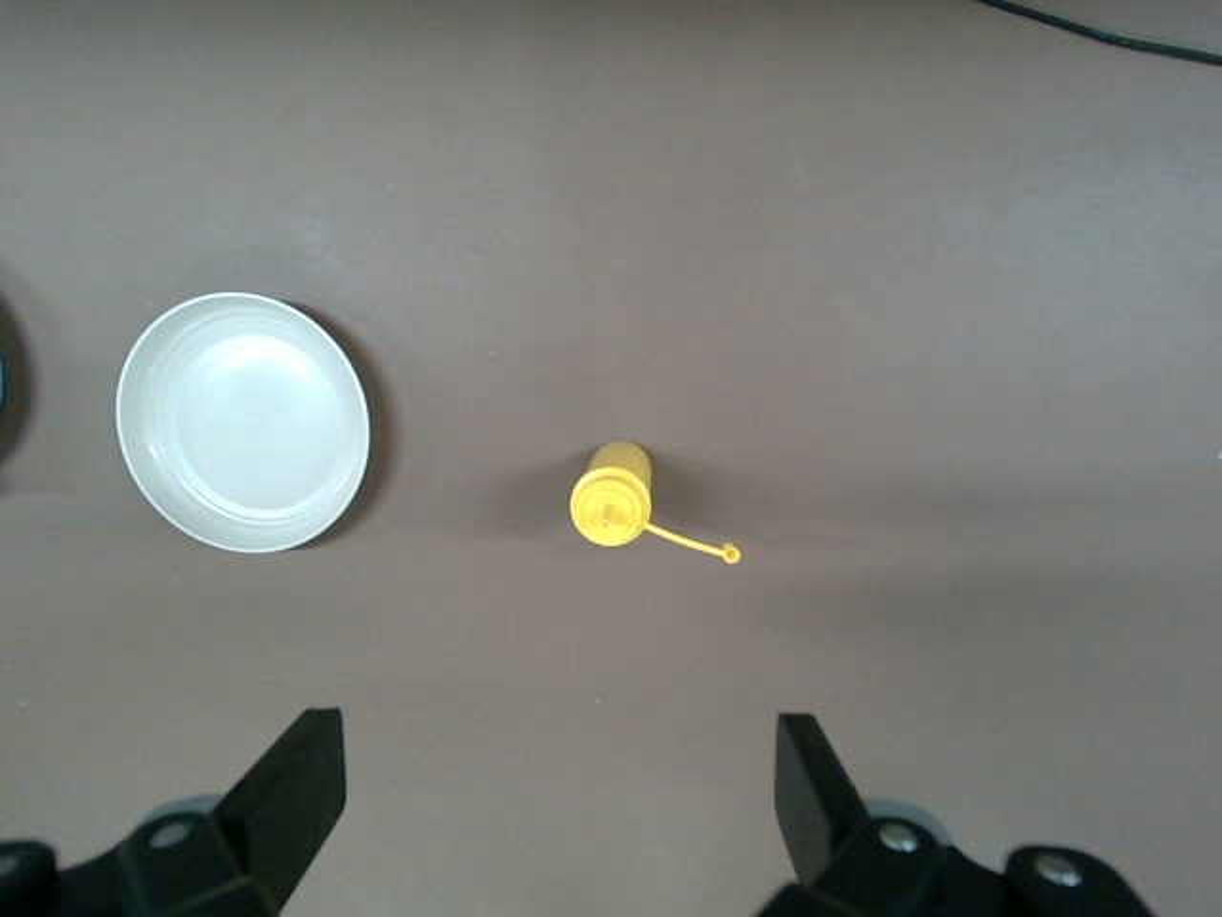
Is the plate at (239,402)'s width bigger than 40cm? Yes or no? no
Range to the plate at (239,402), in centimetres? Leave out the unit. 57.4
